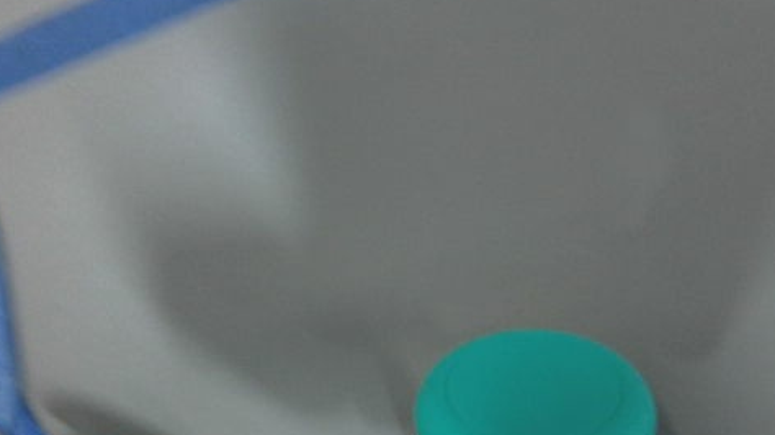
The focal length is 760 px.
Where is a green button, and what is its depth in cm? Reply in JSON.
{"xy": [527, 414], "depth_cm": 12.6}
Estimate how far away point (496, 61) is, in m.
0.156
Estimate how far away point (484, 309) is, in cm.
17.1
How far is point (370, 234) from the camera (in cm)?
16.6
